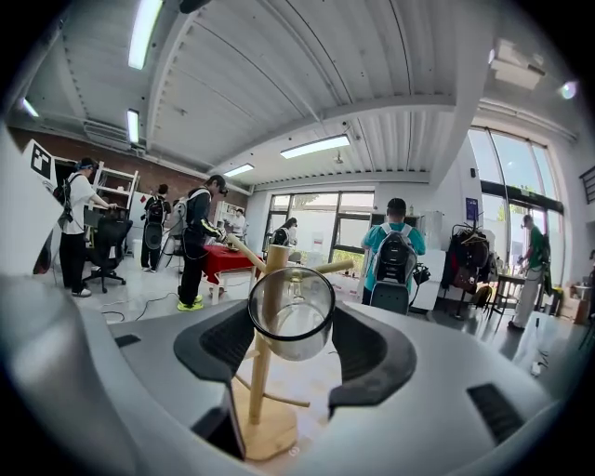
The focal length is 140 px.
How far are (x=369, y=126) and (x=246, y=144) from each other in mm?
2324

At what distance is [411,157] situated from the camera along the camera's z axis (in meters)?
1.964

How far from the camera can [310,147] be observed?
1946mm

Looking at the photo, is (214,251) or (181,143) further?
(181,143)

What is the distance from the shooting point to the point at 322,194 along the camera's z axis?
3.949 metres

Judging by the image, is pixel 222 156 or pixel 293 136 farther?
pixel 222 156

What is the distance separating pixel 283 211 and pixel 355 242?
2528mm

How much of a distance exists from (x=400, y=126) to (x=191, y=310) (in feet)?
12.121

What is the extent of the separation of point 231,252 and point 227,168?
3.412 metres

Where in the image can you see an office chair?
(110,244)

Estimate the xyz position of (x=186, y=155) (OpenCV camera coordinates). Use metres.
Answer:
(-3.075, -2.245, 3.042)

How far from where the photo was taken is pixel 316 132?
6.738 feet

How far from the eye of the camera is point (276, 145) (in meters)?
2.573

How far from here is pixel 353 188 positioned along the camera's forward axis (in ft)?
10.826

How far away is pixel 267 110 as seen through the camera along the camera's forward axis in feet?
5.464

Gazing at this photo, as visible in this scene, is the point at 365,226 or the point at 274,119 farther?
the point at 365,226

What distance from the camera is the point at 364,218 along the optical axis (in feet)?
10.557

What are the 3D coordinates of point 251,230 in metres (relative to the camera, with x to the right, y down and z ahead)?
(-1.637, -0.201, 5.045)
